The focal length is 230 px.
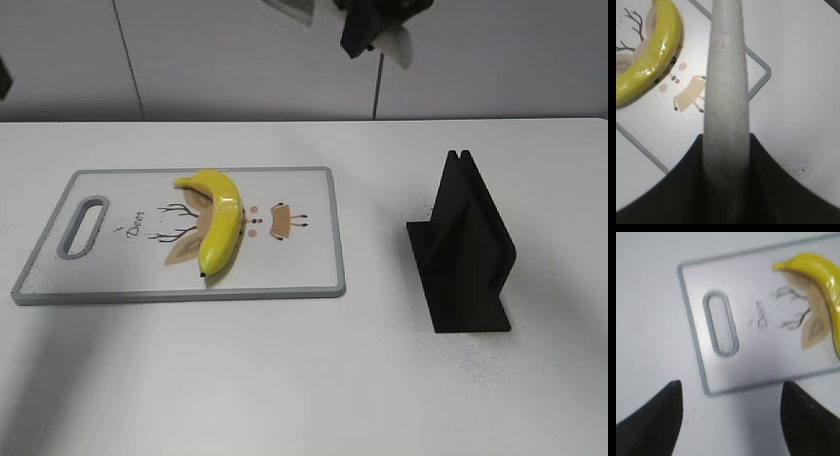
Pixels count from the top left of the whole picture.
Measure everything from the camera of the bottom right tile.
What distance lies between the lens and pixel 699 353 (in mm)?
358

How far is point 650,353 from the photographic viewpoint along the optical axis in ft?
1.193

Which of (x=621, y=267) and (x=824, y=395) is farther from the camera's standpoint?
(x=621, y=267)

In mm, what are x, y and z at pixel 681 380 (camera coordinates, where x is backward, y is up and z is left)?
(-358, -57, 72)

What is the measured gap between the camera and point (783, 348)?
351 mm

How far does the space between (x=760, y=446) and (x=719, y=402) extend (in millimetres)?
90

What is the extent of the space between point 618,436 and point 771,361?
0.297 m

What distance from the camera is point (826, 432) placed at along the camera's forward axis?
7.5cm

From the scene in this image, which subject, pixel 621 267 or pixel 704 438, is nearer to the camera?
pixel 704 438

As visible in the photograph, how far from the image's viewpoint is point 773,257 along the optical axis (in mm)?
368

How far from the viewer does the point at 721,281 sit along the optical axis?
36.6cm

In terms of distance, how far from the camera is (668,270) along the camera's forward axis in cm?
37.6

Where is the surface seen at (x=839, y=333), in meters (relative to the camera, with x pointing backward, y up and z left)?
(-0.334, 0.015, -0.161)

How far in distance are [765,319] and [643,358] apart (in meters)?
0.201

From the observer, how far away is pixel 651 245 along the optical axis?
1.256 feet

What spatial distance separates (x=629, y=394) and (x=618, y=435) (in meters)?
0.317

